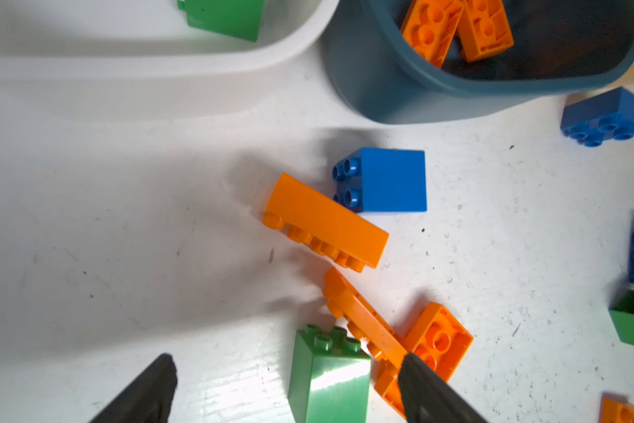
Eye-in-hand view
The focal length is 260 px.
Input: Please state how far the teal container near column 578, row 37 has to travel left/right, up/down and forward/back, in directions relative to the camera, to get to the white tub near column 131, row 69.
(1) left by 0.221 m / down by 0.058 m / back by 0.073 m (2) left by 0.221 m / up by 0.058 m / back by 0.073 m (3) right by 0.221 m / up by 0.058 m / back by 0.073 m (4) right by 0.221 m / down by 0.058 m / back by 0.073 m
Output: 1
Input: Which way, closer to the camera or farther from it, must the orange brick near column 341, row 236 be carried to arrive at the white tub near column 131, row 69?
(1) farther (2) closer
Output: 2
Input: From the camera's view, does the orange brick near column 341, row 236 sit to the right or to the left of the teal container near column 578, row 37?
(1) right (2) left
Output: 2
Input: To put the teal container near column 578, row 37 where the blue brick near column 379, row 176 is, should it go right or left in the photo?
(1) left (2) right
Output: 1
Input: With respect to the white tub near column 131, row 69, where is the blue brick near column 379, row 176 in depth from the camera: closer or farther?
(1) farther (2) closer
Output: 1
Input: Hey, if I want the gripper to keep clear of the blue brick near column 379, row 176, should it head down or up in the picture?
(1) up (2) down
Output: 2
